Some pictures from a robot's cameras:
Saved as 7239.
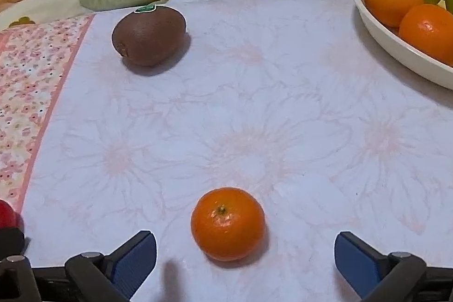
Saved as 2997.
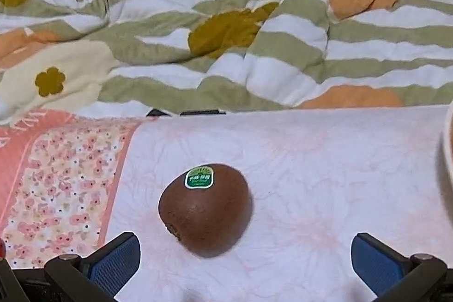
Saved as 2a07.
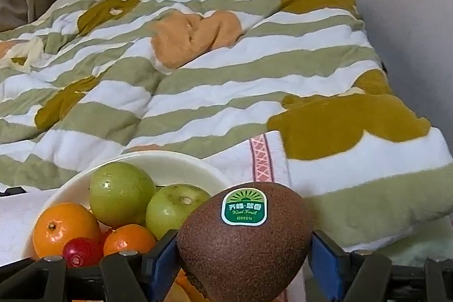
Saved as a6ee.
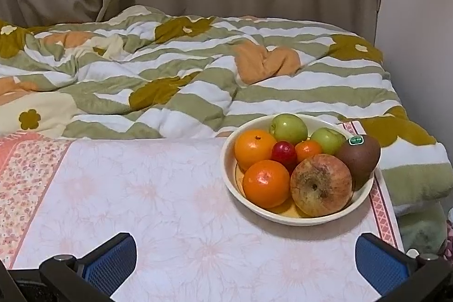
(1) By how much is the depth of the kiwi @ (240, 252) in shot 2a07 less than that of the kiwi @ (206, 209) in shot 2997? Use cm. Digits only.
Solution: 9.6
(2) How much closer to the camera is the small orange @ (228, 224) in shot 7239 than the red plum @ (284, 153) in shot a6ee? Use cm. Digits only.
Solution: 26.3
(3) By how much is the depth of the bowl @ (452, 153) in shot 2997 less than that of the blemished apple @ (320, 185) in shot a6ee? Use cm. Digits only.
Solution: 14.9
